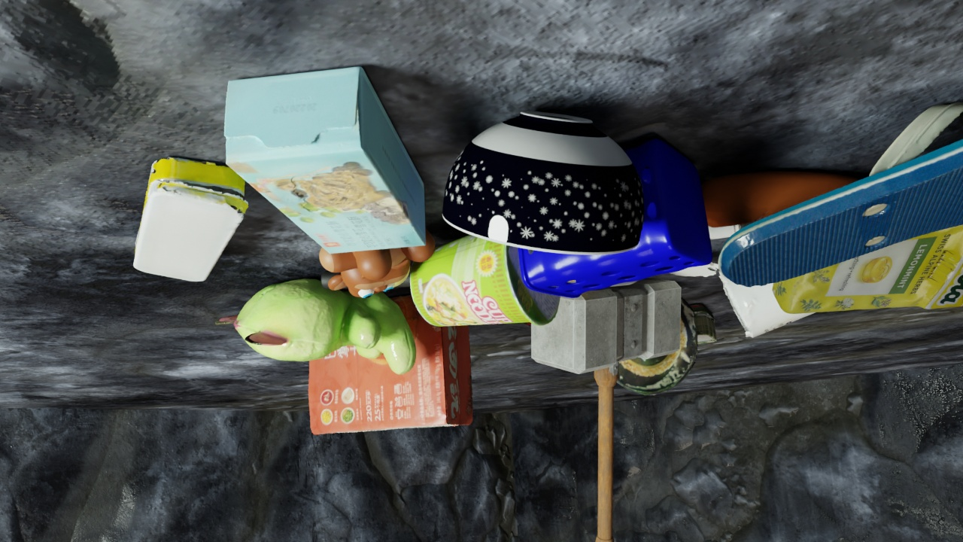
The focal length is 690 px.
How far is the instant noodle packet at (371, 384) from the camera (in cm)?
88.2
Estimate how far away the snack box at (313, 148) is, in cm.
43.4
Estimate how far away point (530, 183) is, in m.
0.377
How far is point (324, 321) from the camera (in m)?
0.723
